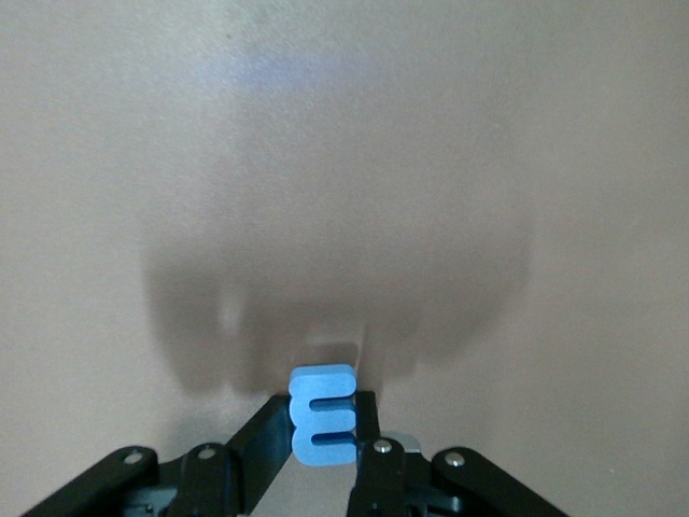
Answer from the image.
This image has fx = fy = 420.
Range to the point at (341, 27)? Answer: About 13.7cm.
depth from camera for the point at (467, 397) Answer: Estimated at 17.0cm.
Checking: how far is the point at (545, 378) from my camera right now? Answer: Around 17.3cm.
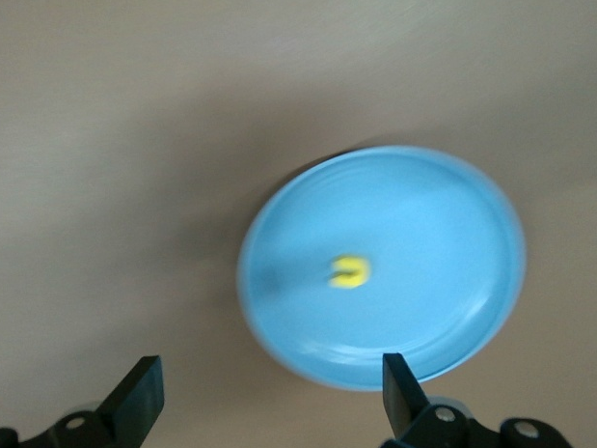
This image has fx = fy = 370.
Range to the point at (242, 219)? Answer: About 27.6cm.
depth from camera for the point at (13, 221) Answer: Estimated at 28.1cm.
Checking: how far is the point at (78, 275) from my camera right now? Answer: Around 29.6cm.
